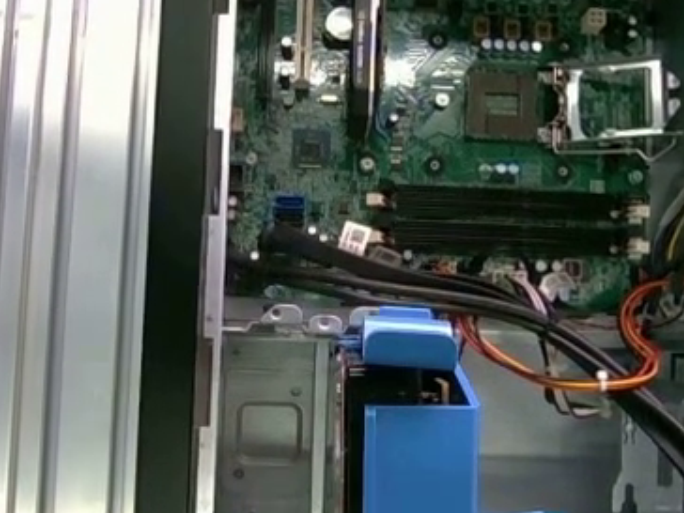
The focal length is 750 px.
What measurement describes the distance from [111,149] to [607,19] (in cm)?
30.3

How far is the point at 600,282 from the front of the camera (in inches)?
16.71

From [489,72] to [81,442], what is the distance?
31.7 centimetres

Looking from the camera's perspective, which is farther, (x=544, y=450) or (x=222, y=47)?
(x=544, y=450)

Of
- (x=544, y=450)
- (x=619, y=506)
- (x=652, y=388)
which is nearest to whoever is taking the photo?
(x=619, y=506)

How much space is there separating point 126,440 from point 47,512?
0.199ft

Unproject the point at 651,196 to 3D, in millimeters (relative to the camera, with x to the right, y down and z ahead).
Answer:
(184, -36, 442)

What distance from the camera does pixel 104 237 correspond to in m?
0.43

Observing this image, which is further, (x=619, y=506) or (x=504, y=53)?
(x=504, y=53)

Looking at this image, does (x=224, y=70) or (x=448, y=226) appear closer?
(x=224, y=70)

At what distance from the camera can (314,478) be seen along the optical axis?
1.371 feet

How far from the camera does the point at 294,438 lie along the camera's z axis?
0.42 metres

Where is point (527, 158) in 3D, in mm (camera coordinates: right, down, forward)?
(107, -56, 432)

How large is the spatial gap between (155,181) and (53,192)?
0.660ft

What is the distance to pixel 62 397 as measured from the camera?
424 millimetres

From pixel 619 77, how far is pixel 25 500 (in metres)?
0.42

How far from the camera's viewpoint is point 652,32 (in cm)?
44.4

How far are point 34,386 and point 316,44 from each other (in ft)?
0.84

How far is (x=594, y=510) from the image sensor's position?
0.42 metres

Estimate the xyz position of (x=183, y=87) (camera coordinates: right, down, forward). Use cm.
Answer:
(-5.7, -6.1, 27.1)

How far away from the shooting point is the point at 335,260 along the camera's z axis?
0.35 meters

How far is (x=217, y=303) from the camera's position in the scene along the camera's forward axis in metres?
0.27

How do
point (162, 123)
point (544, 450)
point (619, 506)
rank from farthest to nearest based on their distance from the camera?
point (544, 450)
point (619, 506)
point (162, 123)
